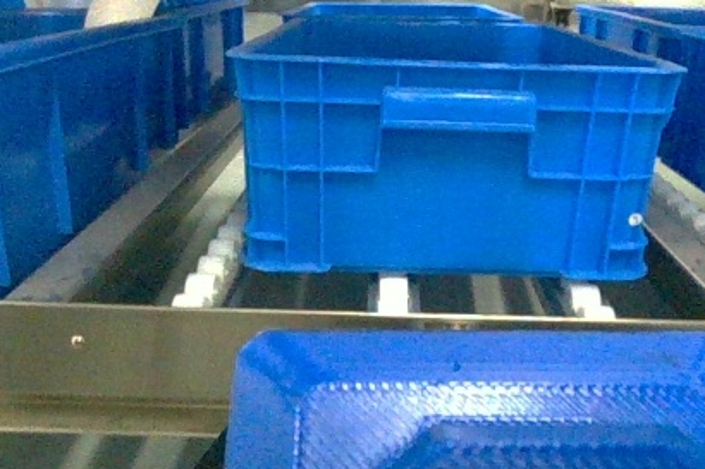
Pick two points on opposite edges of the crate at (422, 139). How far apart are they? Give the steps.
Real span ≈ 29.2 cm
Edges: (242, 134), (656, 146)
Span in pixels = √((656 − 242)² + (146 − 134)²) = 414 px
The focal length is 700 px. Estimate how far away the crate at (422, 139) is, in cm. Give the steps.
Distance = focal length × real span ÷ span in pixels = 700 × 29.2 ÷ 414 = 49.4 cm
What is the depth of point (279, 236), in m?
0.505
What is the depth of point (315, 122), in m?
0.473
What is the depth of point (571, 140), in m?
0.481
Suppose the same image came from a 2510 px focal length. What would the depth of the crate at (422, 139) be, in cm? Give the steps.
Distance = focal length × real span ÷ span in pixels = 2510 × 29.2 ÷ 414 = 177.0 cm
